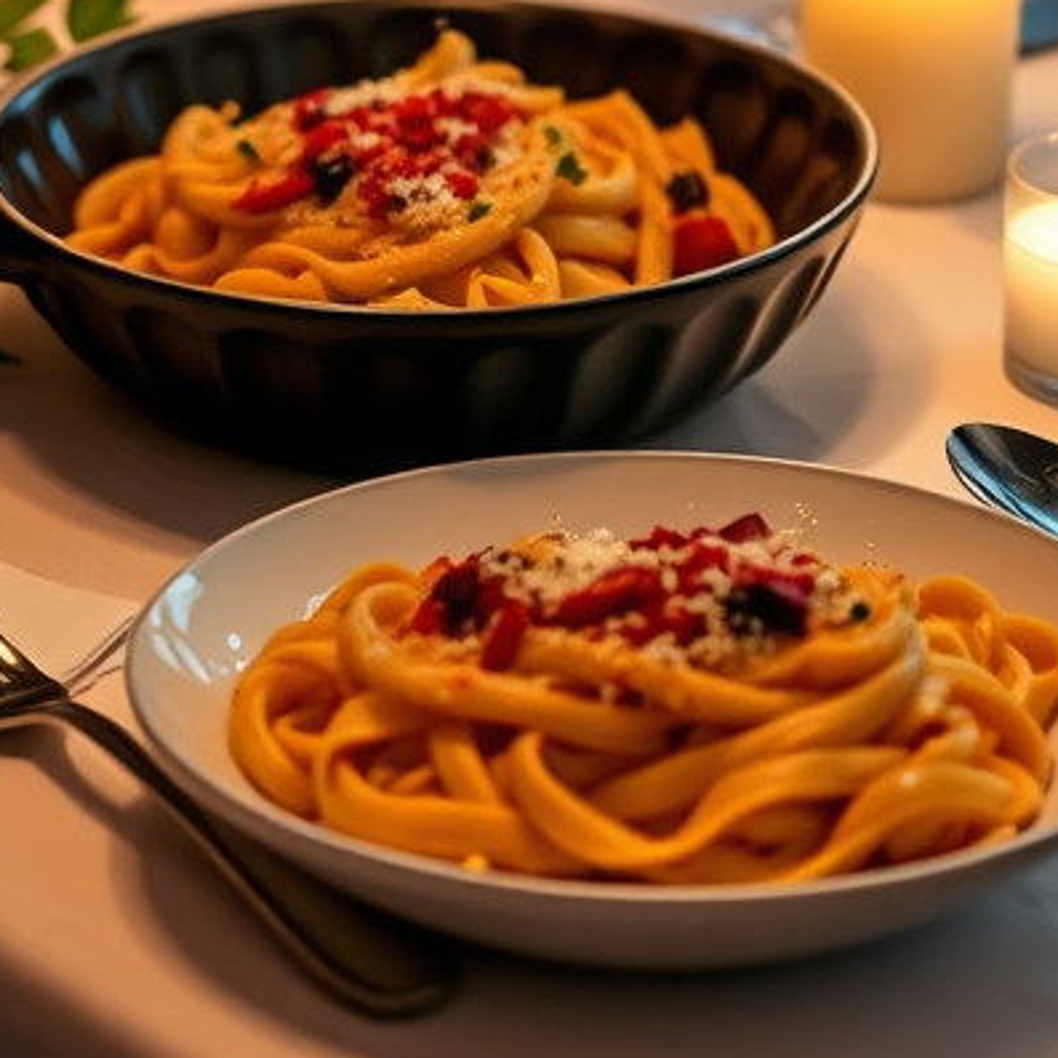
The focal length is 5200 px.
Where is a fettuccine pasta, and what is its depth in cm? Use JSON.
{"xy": [656, 707], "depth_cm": 108.5}
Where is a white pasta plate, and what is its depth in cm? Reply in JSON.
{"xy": [635, 502], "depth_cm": 119.2}
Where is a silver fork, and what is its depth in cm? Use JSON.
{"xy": [27, 694], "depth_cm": 116.3}
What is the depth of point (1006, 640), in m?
1.136
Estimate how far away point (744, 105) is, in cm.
137.3
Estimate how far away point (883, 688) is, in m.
1.084
